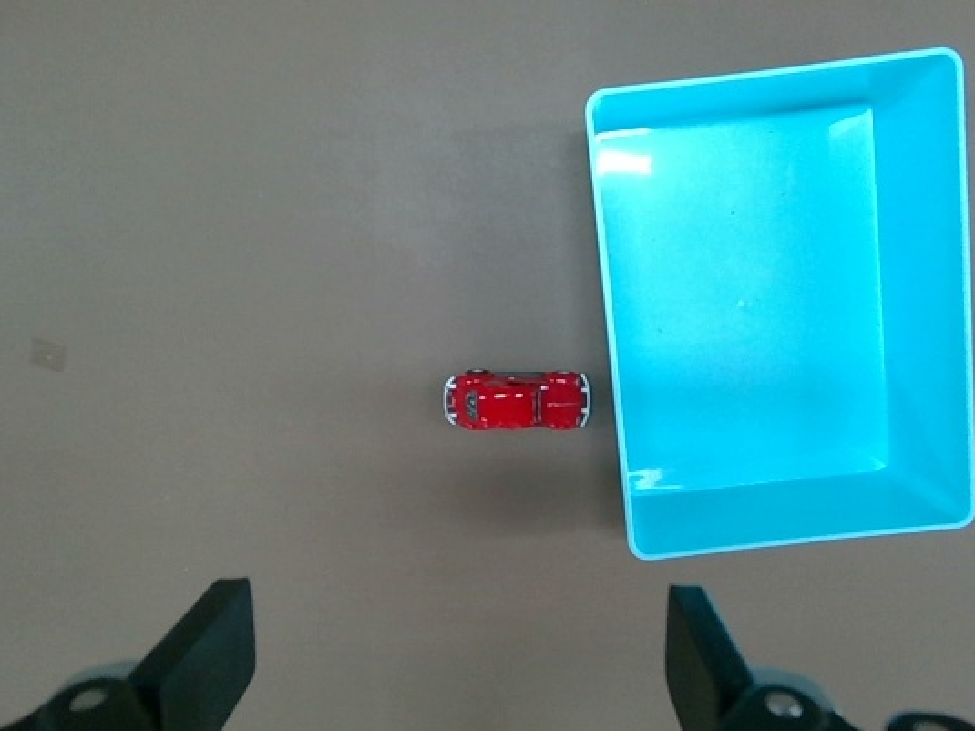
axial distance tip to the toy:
37 centimeters
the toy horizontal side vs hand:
right
